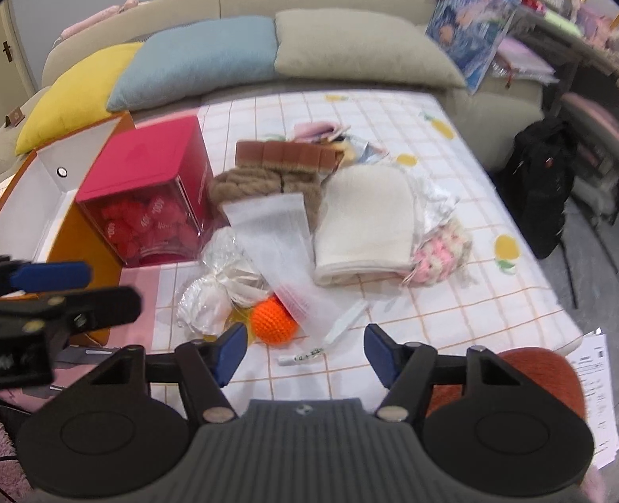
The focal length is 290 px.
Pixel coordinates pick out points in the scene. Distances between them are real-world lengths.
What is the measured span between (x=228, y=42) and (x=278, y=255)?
609 millimetres

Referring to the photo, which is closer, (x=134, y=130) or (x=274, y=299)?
(x=274, y=299)

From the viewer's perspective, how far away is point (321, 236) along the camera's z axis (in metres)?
0.304

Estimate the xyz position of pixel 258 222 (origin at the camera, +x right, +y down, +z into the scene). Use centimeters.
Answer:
(-4.4, -2.5, 25.5)

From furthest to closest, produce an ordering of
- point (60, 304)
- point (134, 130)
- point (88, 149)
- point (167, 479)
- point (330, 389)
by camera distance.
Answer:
point (88, 149), point (134, 130), point (330, 389), point (60, 304), point (167, 479)

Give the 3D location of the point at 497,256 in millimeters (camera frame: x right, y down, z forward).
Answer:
(231, 5, 312)

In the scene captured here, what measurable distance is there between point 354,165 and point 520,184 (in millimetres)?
610

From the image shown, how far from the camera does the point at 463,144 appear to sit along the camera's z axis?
1.627ft

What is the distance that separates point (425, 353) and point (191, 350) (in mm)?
76

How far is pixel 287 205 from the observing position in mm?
283

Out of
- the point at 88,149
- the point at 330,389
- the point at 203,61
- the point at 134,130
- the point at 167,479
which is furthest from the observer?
the point at 203,61

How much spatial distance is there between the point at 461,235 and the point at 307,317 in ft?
0.617

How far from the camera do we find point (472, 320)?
26.7 centimetres

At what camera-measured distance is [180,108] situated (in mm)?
593

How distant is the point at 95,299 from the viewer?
0.097 meters

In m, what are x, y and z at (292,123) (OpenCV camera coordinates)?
(-0.030, -0.222, 0.483)

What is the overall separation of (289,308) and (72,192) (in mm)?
475

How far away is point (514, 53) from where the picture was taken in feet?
1.954

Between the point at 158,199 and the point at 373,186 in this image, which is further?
the point at 373,186

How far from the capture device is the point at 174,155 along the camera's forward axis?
0.807 ft

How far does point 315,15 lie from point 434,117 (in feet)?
1.493

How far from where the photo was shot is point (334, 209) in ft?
1.038

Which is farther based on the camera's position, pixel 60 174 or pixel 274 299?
pixel 60 174
